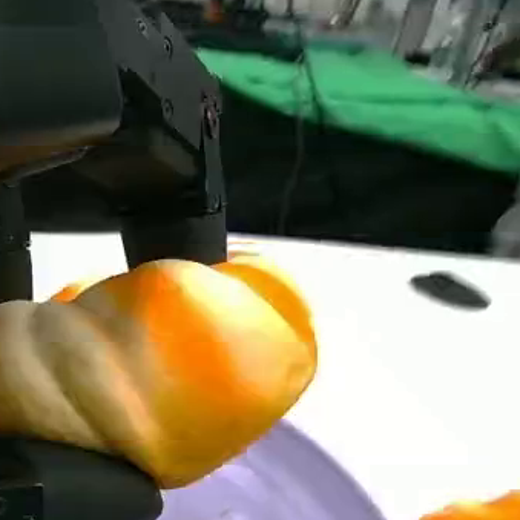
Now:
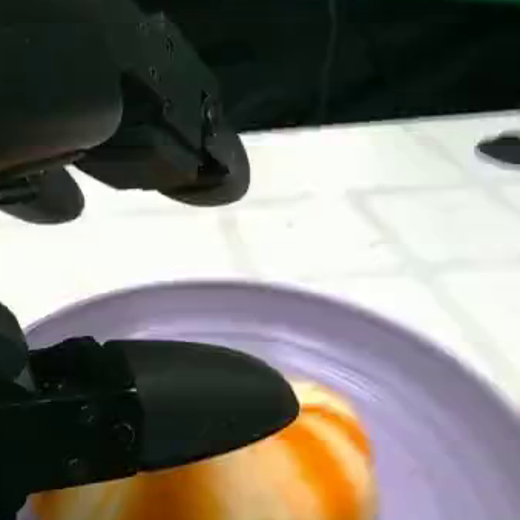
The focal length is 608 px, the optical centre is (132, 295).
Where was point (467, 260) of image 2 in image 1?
[382, 382]
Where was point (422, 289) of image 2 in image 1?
[334, 403]
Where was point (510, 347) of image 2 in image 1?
[406, 471]
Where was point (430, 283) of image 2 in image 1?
[342, 398]
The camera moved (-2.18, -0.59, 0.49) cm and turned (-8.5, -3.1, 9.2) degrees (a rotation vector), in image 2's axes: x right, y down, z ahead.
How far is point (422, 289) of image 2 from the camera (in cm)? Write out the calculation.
Match in image 1: (334, 403)
Lens distortion: small
Without the rotation = (334, 403) rotated by (8.5, 3.1, -9.2) degrees = (376, 277)
Disparity in x = 376 - 422 = -46 px
Pixels from centre = 376 - 132 = 244 px
Depth = (focal length * move right - pixels from centre * move ahead) / disparity = (608 * (-2.18) - 244 * 0.49) / (-46) = (-1325.44 - 119.56) / (-46) = -1445 / (-46) = 31.4 cm
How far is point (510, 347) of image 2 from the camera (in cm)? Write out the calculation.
Match in image 1: (406, 471)
Lens distortion: small
Without the rotation = (406, 471) rotated by (8.5, 3.1, -9.2) degrees = (456, 332)
Disparity in x = 456 - 510 = -54 px
Pixels from centre = 456 - 132 = 324 px
Depth = (focal length * move right - pixels from centre * move ahead) / disparity = (608 * (-2.18) - 324 * 0.49) / (-54) = (-1325.44 - 158.76) / (-54) = -1484.2 / (-54) = 27.5 cm
